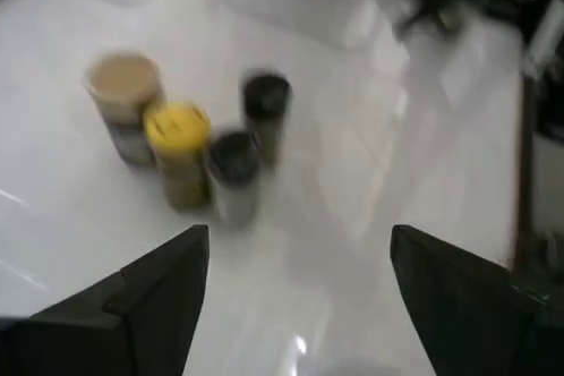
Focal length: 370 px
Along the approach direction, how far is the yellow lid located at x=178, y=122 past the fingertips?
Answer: 7.2 inches
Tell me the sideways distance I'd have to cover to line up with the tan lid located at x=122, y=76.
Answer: 5.2 inches to the left
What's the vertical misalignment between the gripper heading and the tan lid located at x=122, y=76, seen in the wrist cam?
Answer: 1.2 inches up
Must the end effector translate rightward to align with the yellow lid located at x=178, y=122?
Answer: no
